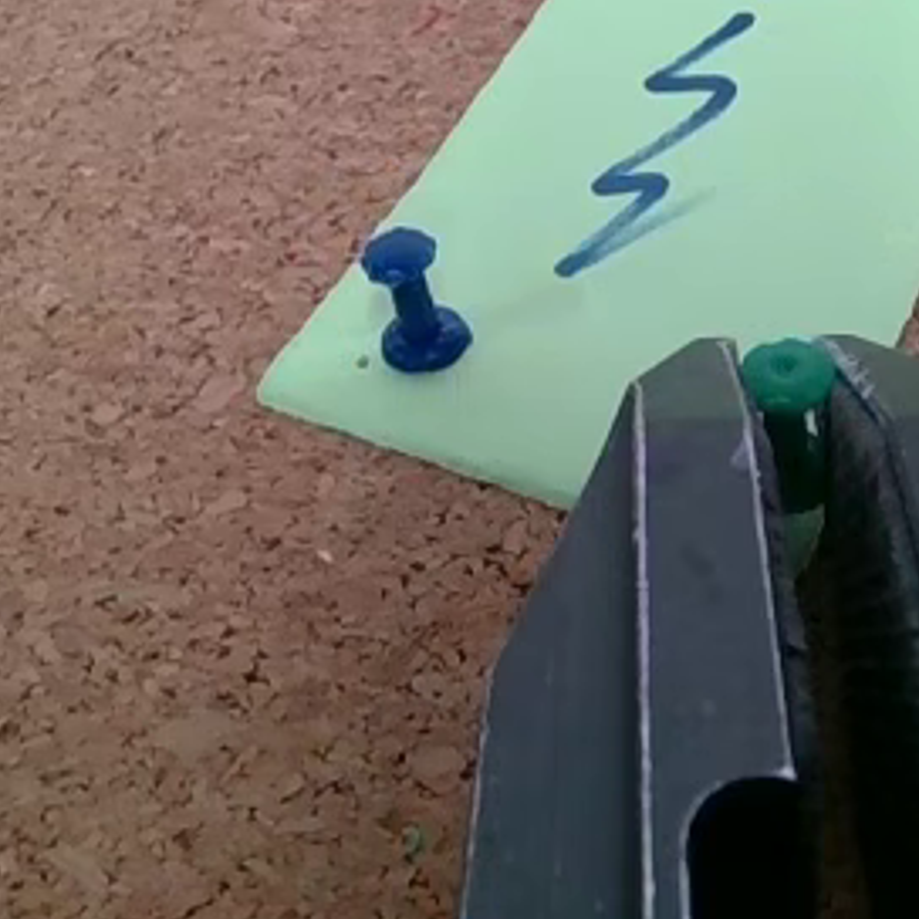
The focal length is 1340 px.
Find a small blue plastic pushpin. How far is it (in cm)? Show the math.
Pixel: (413, 299)
Opposite edges: (399, 226), (433, 371)
Apparent span = sqrt((433 - 399)^2 + (371 - 226)^2) = 149 px
Real span ≈ 1.3 cm
Depth = focal length * real span / apparent span = 1340 * 1.3 / 149 = 11.7 cm
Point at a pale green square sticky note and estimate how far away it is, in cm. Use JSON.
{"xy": [690, 190], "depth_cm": 13.1}
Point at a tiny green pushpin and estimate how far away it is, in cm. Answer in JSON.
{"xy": [788, 383], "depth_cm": 9.6}
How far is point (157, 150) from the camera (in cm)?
14.6
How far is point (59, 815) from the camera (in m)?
0.099
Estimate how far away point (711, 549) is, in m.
0.073
